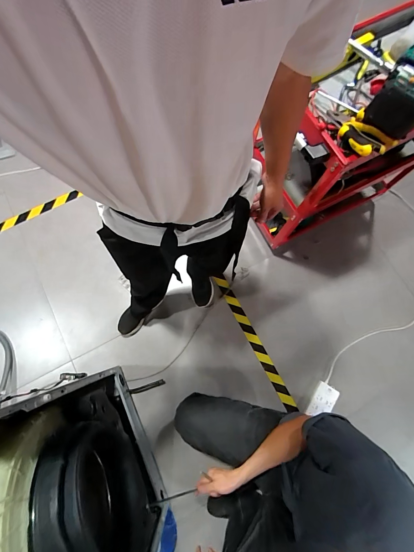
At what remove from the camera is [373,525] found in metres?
0.467

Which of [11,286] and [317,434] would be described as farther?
[11,286]

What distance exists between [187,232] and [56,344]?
1.093 m

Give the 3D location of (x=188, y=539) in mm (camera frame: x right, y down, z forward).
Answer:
(-72, 999, 997)

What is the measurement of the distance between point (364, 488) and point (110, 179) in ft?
2.294

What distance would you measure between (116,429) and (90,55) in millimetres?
1010

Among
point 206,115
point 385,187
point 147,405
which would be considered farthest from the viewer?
point 385,187

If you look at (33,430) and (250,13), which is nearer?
(250,13)

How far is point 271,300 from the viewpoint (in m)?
1.301

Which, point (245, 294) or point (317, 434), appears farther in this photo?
point (245, 294)

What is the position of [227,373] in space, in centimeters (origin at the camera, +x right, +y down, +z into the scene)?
(9.5, 44.8, 120.2)

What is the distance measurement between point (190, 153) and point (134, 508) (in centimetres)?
99.6

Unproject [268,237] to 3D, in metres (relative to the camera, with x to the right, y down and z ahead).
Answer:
(0.289, -0.182, 1.239)

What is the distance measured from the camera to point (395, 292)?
1.172 m

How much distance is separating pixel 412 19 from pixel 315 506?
131.7 centimetres

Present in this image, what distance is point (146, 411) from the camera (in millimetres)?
1147

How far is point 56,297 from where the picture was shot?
1257 mm

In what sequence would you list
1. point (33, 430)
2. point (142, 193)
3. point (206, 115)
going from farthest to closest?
point (33, 430) → point (142, 193) → point (206, 115)

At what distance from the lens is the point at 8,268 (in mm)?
1243

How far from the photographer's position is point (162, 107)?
219 millimetres

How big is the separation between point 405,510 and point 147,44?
0.753 m

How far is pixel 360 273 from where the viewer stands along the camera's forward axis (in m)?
1.205

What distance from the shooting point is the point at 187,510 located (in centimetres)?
104.8
